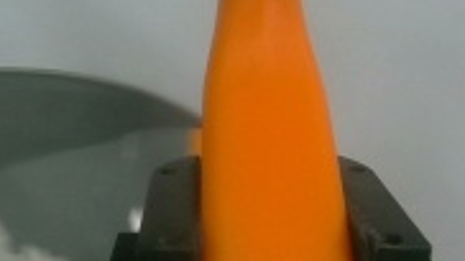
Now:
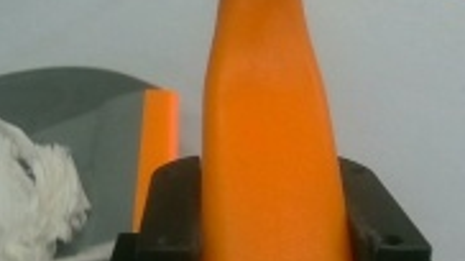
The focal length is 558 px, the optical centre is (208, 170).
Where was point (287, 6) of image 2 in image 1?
moved
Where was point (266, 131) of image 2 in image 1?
moved
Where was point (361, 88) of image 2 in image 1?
out of view
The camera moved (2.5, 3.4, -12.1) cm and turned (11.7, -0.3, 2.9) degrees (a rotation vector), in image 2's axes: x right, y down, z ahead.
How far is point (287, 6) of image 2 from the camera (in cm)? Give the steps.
Match in image 1: it moved, so can't triangulate
Depth by eye ≈ 12.0 cm
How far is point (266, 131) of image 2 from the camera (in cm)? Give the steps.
Match in image 1: it moved, so can't triangulate
Depth by eye ≈ 9.6 cm
